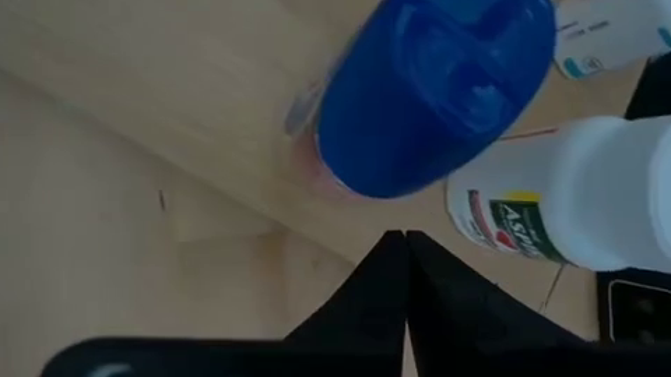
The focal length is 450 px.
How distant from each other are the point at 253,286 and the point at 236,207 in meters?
0.04

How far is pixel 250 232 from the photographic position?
21.3 centimetres

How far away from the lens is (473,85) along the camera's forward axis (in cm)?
9.8

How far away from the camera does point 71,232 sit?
192 mm

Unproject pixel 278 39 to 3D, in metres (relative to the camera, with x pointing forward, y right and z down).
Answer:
(0.170, -0.021, -0.056)

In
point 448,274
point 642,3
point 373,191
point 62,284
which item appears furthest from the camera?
point 62,284

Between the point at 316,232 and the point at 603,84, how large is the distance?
0.535ft

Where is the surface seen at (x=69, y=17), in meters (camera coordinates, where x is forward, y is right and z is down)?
(0.151, -0.086, -0.056)

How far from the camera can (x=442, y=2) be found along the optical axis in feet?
0.32

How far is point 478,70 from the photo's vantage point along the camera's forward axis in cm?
9.8

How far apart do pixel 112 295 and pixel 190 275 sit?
31mm

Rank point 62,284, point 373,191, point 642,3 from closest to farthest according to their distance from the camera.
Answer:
point 373,191
point 642,3
point 62,284

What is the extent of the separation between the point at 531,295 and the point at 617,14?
12.5 cm

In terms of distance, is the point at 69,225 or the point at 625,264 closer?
the point at 625,264

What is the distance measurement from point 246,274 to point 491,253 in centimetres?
11.1

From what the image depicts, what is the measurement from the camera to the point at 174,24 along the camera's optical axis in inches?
6.30

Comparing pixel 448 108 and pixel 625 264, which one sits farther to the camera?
pixel 625 264

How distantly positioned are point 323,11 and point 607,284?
0.23 m

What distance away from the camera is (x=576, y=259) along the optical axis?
5.33 inches

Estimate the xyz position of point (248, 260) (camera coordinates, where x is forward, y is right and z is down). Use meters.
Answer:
(0.212, -0.040, 0.033)

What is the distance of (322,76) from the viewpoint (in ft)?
0.57

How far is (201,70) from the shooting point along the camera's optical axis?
163 mm
